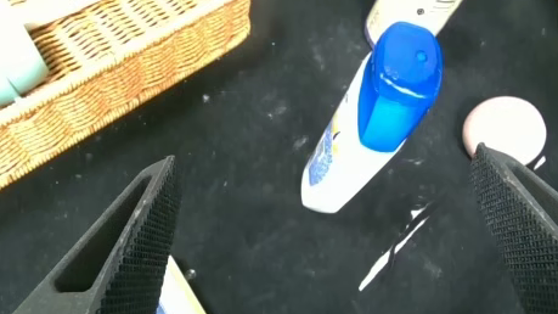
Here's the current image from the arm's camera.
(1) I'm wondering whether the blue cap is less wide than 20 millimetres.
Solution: No
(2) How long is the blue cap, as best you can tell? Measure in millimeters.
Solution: 61 millimetres
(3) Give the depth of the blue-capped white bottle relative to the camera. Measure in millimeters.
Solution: 175 millimetres
